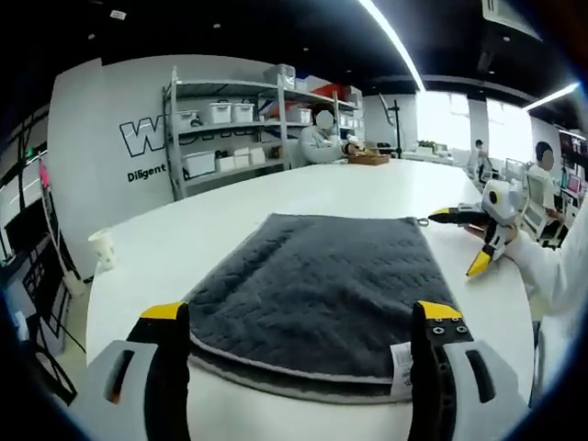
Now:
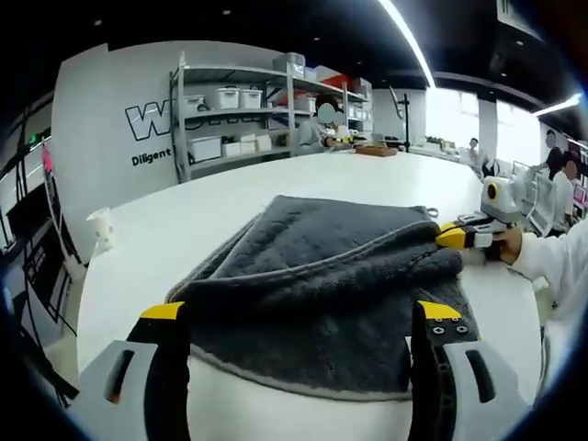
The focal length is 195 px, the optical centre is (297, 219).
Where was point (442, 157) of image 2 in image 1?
[434, 161]
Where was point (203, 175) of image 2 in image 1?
[198, 191]
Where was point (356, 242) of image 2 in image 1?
[347, 258]
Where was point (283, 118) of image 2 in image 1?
[275, 131]
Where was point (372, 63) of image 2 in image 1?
[362, 71]
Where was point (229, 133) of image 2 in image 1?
[222, 147]
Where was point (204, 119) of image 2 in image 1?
[197, 134]
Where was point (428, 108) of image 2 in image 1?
[419, 112]
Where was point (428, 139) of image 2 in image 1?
[420, 143]
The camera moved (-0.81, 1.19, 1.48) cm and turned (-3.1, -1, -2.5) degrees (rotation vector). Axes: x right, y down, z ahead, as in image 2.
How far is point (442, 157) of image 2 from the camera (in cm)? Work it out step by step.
Match in image 1: (434, 161)
Lens distortion: too large to triangulate
Depth ≈ 242.5 cm
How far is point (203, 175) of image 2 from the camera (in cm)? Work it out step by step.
Match in image 1: (198, 191)
Lens distortion: too large to triangulate
Depth ≈ 236.5 cm
